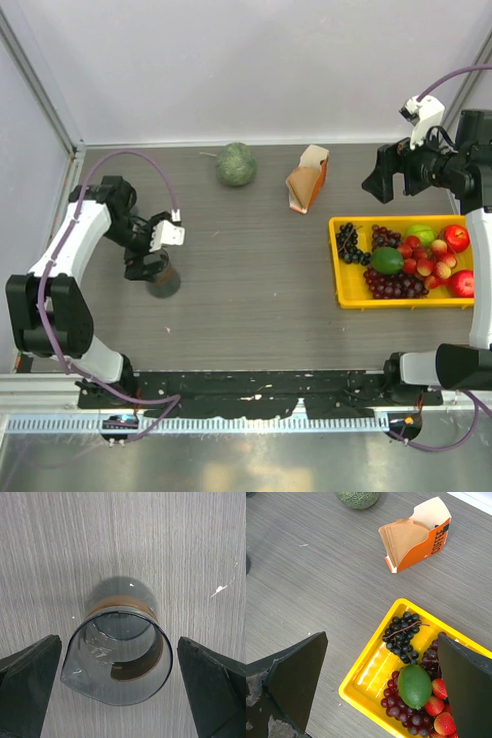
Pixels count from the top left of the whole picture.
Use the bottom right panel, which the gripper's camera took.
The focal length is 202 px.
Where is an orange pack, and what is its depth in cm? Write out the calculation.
Location: (427, 543)
Edge pixels: (385, 549), (451, 517)
Span in the image = sqrt((451 - 385)^2 + (549 - 517)^2) = 73 px
Real span: about 15.3 cm
Distance = focal length * real span / span in the image = 202 * 15.3 / 73 = 42.3 cm
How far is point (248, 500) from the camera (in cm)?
57.2
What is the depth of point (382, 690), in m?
0.465
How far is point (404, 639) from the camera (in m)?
0.451
